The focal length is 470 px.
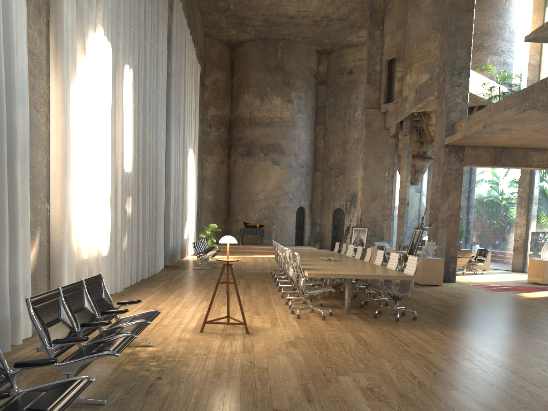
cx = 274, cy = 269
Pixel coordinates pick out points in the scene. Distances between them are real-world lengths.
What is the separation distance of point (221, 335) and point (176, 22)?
41.3ft

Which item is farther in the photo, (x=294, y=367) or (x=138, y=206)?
(x=138, y=206)

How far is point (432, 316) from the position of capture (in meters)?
8.03

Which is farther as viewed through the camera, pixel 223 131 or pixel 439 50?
pixel 223 131

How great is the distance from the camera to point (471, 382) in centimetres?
453

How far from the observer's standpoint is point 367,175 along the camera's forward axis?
20.0m

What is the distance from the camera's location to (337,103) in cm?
2692

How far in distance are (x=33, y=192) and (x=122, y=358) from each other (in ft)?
7.86

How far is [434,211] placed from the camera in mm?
13612

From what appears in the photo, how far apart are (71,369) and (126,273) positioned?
20.3ft

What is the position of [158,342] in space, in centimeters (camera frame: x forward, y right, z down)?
(563, -138, 88)

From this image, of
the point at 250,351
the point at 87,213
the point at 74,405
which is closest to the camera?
the point at 74,405

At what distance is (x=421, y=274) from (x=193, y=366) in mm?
9090

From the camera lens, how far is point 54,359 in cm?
300

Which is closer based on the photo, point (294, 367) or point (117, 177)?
point (294, 367)

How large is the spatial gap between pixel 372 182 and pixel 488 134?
8.58 m

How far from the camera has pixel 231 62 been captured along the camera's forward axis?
27170 mm

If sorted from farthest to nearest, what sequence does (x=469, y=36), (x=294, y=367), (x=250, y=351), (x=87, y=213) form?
(x=469, y=36) > (x=87, y=213) > (x=250, y=351) > (x=294, y=367)

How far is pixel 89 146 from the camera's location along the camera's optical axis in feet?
23.4

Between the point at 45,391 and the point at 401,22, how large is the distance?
20.1 m

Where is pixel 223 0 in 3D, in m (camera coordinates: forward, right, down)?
(21.33, -2.27, -12.19)

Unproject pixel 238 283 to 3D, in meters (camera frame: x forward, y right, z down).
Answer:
(11.50, -0.86, 0.36)

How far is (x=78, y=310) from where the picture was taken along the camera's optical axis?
4470 mm
